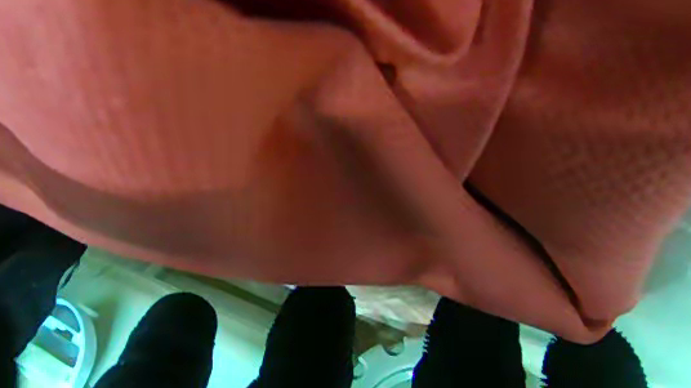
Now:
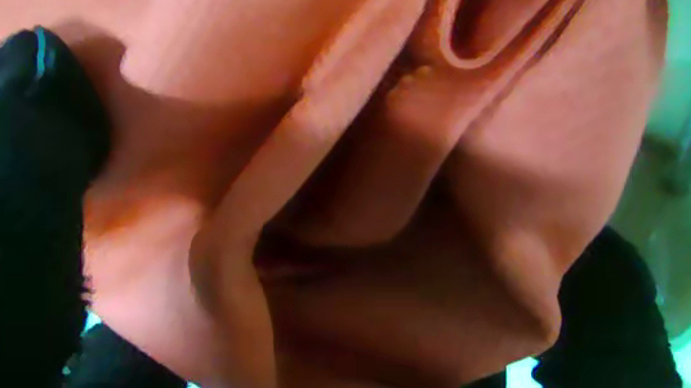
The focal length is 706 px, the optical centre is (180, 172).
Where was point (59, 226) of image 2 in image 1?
on the gripper
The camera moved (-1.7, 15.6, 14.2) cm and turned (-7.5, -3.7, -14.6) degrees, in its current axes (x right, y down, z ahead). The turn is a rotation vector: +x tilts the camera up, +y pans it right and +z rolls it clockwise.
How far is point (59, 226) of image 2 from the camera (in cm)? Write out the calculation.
In image 1: it moves with the camera, so can't triangulate
Depth by eye ≈ 7.6 cm
